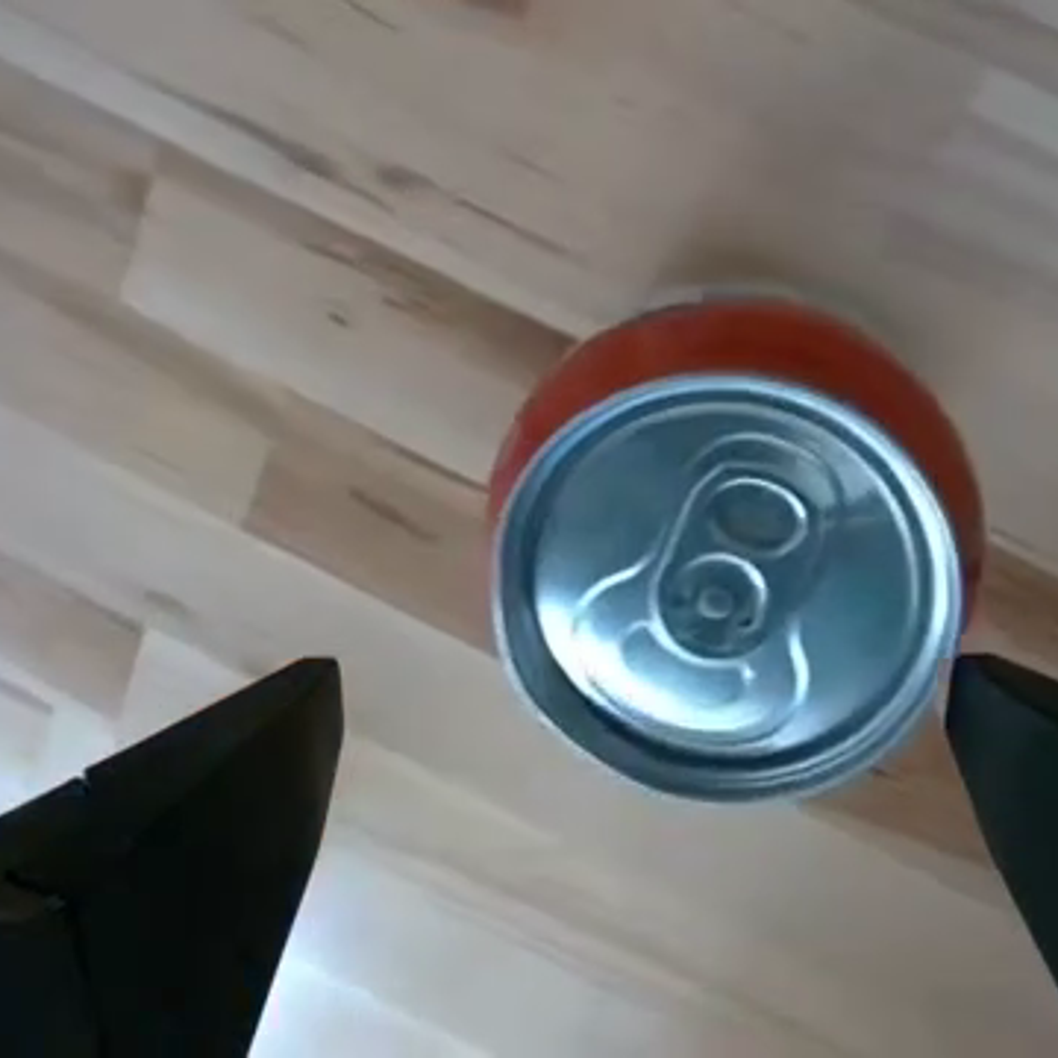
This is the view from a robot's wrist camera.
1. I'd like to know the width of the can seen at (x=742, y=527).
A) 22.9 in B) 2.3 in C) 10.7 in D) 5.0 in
B)
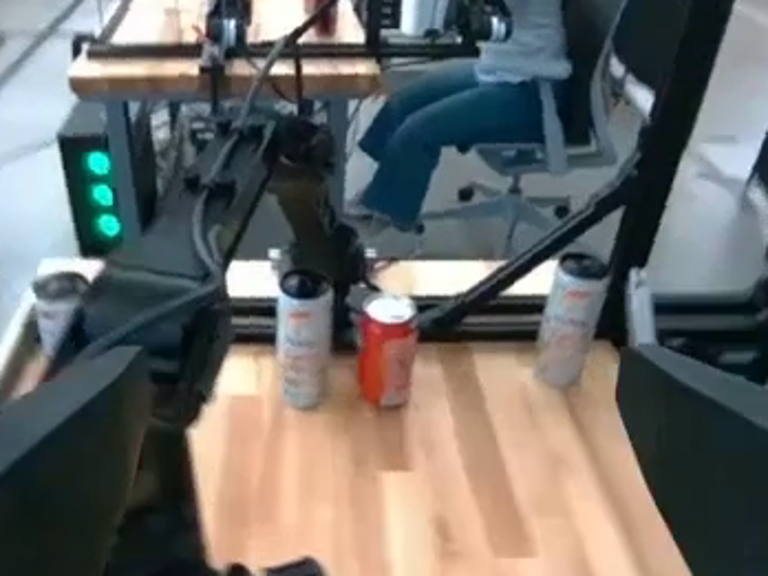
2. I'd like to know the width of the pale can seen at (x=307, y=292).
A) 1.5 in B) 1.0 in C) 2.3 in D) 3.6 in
C)
